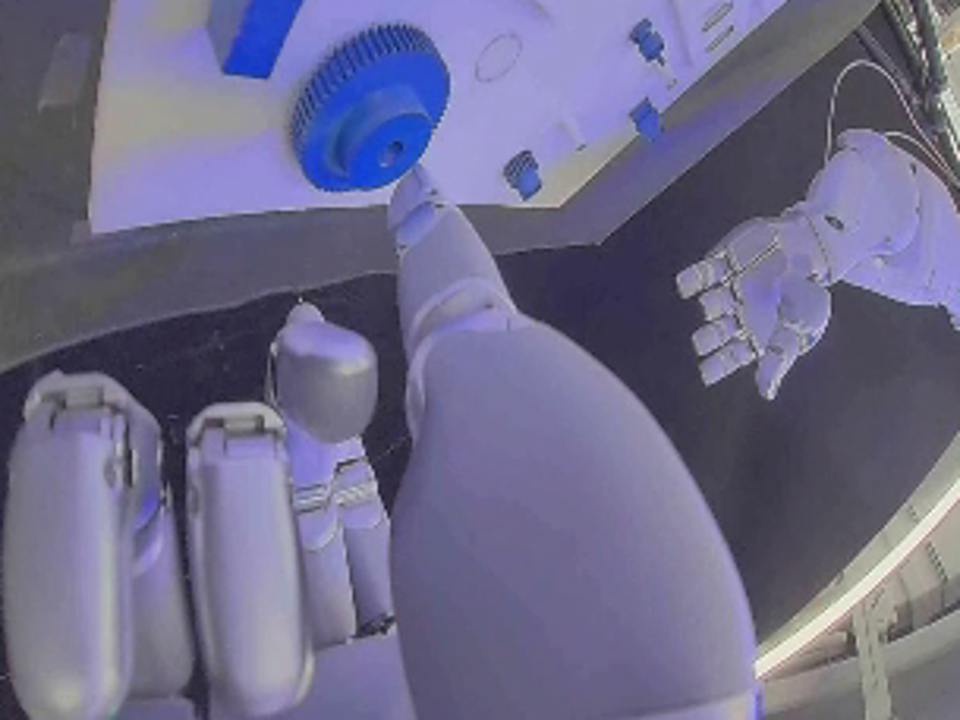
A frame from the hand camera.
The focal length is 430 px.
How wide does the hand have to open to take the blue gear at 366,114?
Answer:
approx. 5.7cm
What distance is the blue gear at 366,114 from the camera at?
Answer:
approx. 12.7cm
